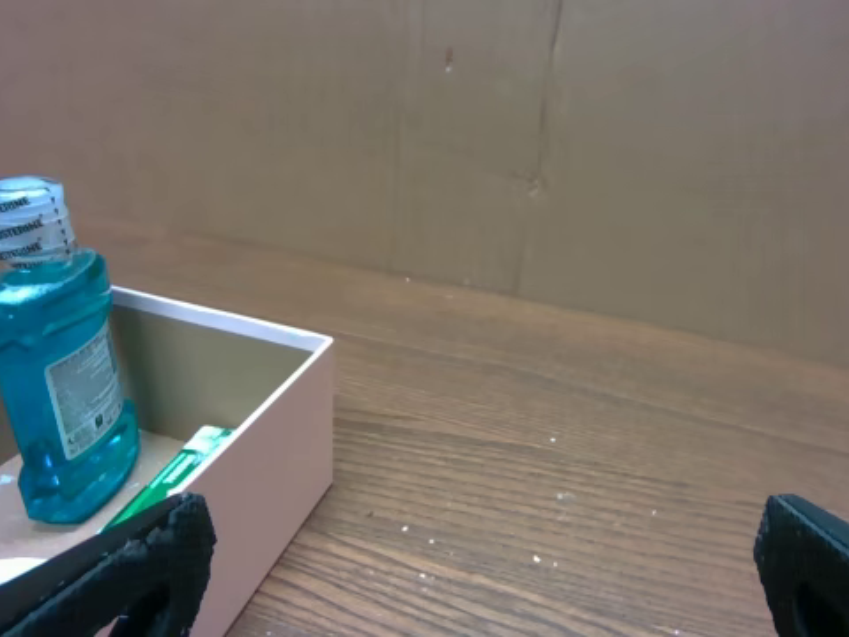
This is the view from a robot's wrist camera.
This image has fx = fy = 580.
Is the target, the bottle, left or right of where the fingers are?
Left, judging by the image.
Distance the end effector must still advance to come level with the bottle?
Around 0.159 metres forward.
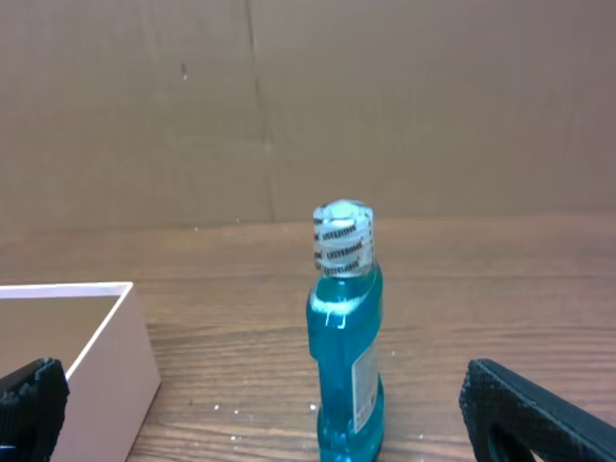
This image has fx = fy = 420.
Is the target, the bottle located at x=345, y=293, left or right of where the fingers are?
Right, judging by the image.
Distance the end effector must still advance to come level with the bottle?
Around 0.108 metres forward.
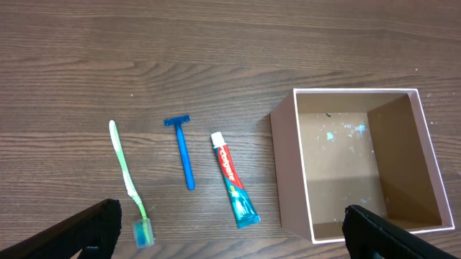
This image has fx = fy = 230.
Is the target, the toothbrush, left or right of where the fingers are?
Left, judging by the image.
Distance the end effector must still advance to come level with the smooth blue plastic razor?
Around 0.260 metres forward.
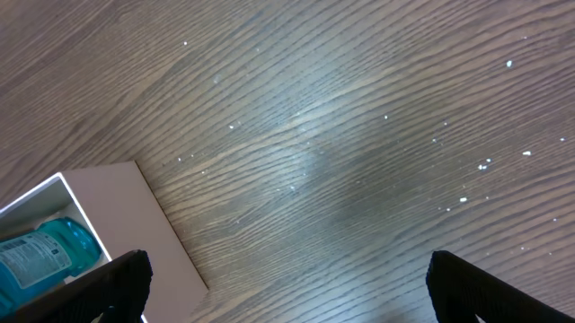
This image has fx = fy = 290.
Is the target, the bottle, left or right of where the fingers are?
Left, judging by the image.
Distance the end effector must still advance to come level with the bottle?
Around 0.176 metres forward.
